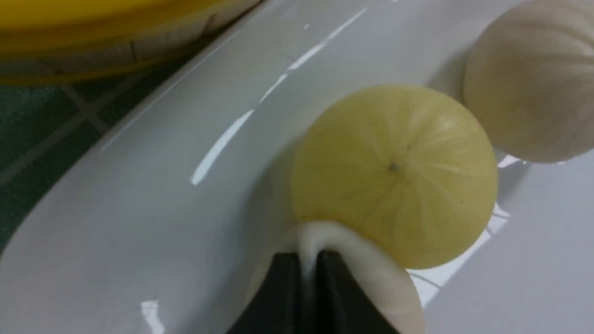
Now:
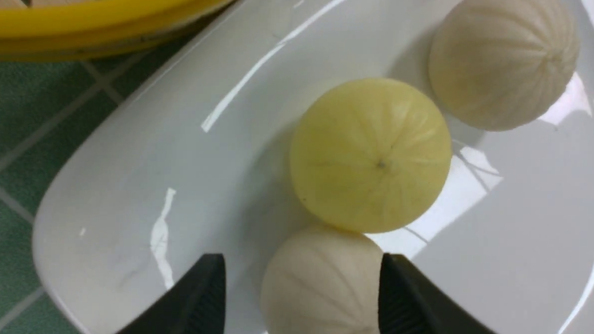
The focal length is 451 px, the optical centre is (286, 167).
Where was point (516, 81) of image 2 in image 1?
[573, 103]
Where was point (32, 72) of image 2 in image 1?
[4, 100]
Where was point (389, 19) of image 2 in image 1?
[414, 41]
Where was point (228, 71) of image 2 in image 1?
[234, 97]
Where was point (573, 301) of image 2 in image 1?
out of view
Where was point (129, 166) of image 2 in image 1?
[115, 210]
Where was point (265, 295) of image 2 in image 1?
out of view
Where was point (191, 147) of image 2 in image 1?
[190, 187]
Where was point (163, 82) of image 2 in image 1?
[158, 108]
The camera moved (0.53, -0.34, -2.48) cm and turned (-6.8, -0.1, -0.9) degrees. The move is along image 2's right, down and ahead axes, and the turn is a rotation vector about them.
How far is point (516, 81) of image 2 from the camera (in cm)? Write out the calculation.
Match in image 1: (573, 103)
Lens distortion: small
Corrected for the turn = (573, 103) rotated by (6.8, 0.1, 0.9) degrees = (582, 52)
Shift in x = 582 - 516 = 66 px
Pixels from centre = 582 - 286 = 296 px
Depth = (focal length * move right - pixels from centre * move ahead) / shift = (451 * 0.53 - 296 * (-2.48)) / 66 = (239.03 - (-734.08)) / 66 = 973.11 / 66 = 14.7 cm
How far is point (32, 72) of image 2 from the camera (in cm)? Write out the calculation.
Match in image 1: (4, 100)
Lens distortion: small
Corrected for the turn = (4, 100) rotated by (6.8, 0.1, 0.9) degrees = (-1, 40)
Shift in x = -1 - 32 = -33 px
Pixels from centre = -1 - 286 = -287 px
Depth = (focal length * move right - pixels from centre * move ahead) / shift = (451 * 0.53 - (-287) * (-2.48)) / (-33) = (239.03 - 711.76) / (-33) = -472.73 / (-33) = 14.3 cm
